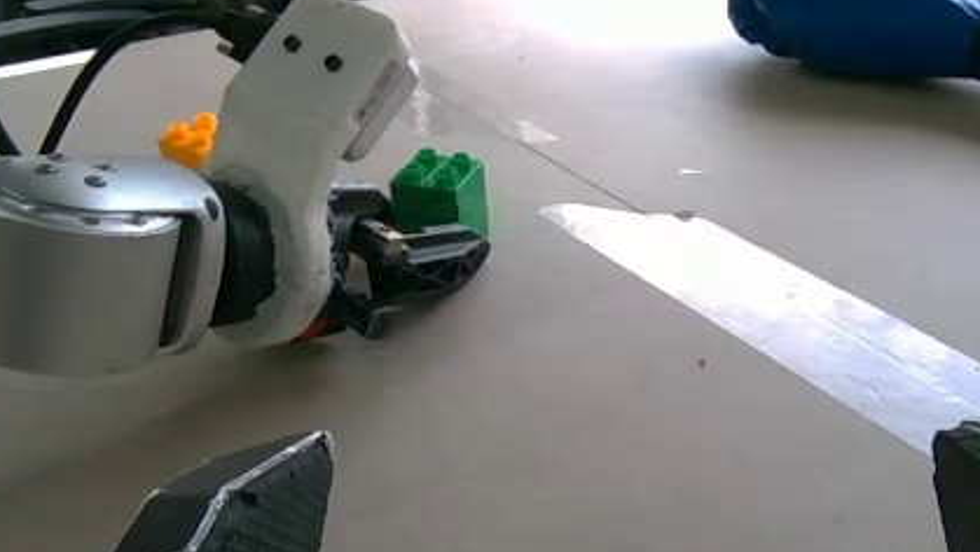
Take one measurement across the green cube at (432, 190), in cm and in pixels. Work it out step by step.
Physical span ≈ 4.0 cm
Opposite edges: (391, 187), (484, 195)
Apparent span = √((484 - 391)² + (195 - 187)²) = 93 px
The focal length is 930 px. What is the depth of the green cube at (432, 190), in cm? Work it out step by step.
Depth = focal length · physical span / apparent span = 930 · 4.0 / 93 = 40.0 cm
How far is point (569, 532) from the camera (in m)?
0.269
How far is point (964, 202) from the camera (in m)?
0.431
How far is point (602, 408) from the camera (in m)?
0.316
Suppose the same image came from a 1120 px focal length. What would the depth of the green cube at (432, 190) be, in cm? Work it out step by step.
Depth = focal length · physical span / apparent span = 1120 · 4.0 / 93 = 48.2 cm
